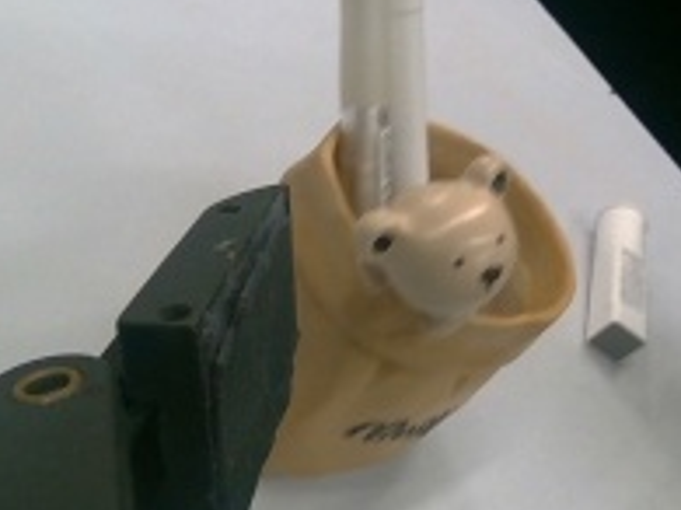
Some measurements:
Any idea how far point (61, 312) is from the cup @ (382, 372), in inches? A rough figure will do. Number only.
4
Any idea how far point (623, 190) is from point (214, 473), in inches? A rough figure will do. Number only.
16
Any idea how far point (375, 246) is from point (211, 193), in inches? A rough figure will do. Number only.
5
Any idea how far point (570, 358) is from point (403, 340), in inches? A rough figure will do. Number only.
7
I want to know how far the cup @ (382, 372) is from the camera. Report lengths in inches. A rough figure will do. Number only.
7
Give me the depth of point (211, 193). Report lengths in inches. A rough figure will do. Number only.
10
